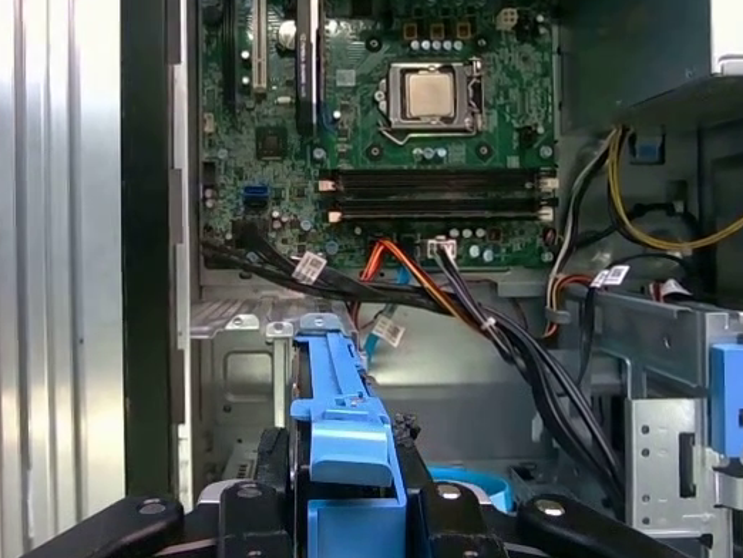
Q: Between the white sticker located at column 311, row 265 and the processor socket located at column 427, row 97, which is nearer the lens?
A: white sticker
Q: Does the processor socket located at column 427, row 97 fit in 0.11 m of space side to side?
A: Yes.
